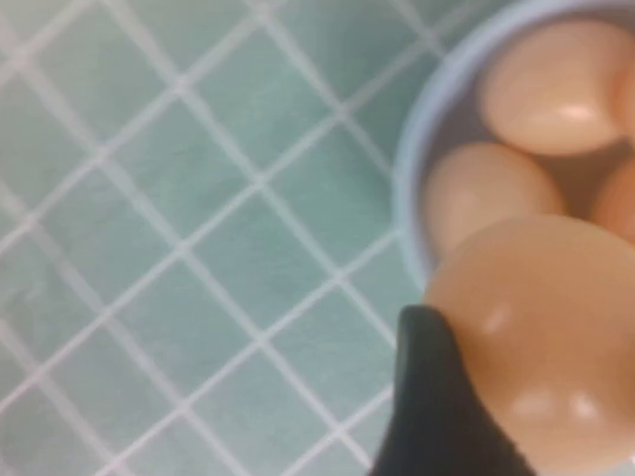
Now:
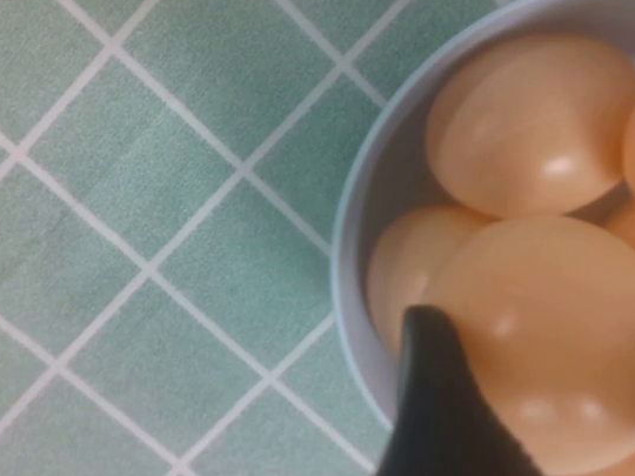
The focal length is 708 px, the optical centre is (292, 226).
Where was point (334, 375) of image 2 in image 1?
[390, 283]
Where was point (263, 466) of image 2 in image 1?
[326, 349]
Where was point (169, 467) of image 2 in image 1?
[251, 340]
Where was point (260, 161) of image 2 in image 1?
[354, 106]
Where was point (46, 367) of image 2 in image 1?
[172, 249]
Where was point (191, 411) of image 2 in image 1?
[275, 297]
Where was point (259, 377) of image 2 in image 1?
[331, 276]
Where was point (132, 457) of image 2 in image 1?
[226, 328]
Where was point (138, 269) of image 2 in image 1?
[251, 181]
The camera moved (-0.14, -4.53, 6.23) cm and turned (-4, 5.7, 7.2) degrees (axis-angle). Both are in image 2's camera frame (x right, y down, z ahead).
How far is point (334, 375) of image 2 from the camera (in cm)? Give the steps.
In image 1: (390, 283)
Lens distortion: small
Without the rotation = (390, 283) rotated by (4, -5.7, -7.2) degrees = (322, 225)
Parallax in y = 225 − 375 = -150 px
Pixels from centre = 225 − 226 = -1 px
Depth = (focal length × move down − pixels from centre × move ahead) / parallax = (708 × (-4.53) − (-1) × 6.23) / (-150) = (-3207.24 − (-6.23)) / (-150) = -3201.01 / (-150) = 21.3 cm
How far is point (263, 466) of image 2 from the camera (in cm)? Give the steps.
In image 1: (326, 349)
Lens distortion: small
Without the rotation = (326, 349) rotated by (4, -5.7, -7.2) degrees = (268, 298)
Parallax in y = 298 − 466 = -168 px
Pixels from centre = 298 − 226 = 72 px
Depth = (focal length × move down − pixels from centre × move ahead) / parallax = (708 × (-4.53) − 72 × 6.23) / (-168) = (-3207.24 − 448.56) / (-168) = -3655.8 / (-168) = 21.8 cm
